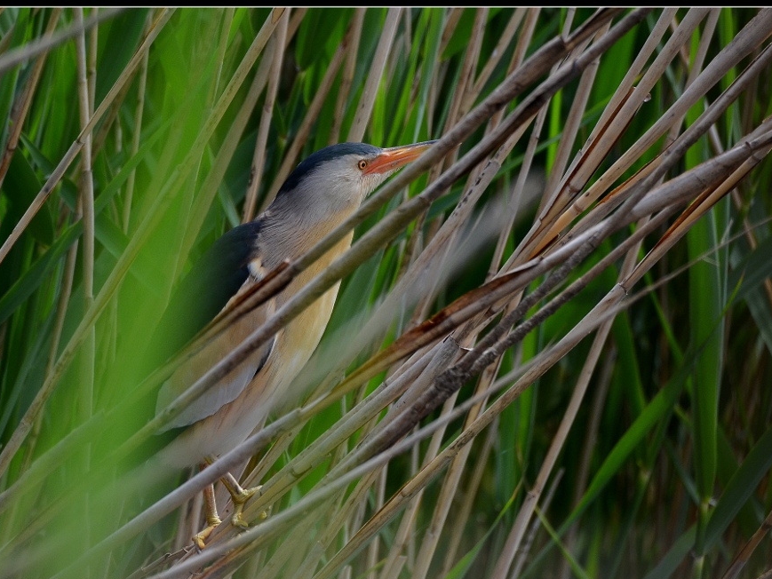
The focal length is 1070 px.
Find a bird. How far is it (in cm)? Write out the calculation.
Pixel: (235, 278)
Edges: (195, 540), (345, 144)
Size in the image = sqrt((345 - 195)**2 + (540 - 144)**2) = 423 px
True size ~ 26.5 cm
Depth = focal length * true size / size in the image = 1070 * 26.5 / 423 = 67.0 cm
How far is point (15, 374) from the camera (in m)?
0.58
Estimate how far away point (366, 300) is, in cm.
60.0
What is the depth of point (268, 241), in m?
0.70
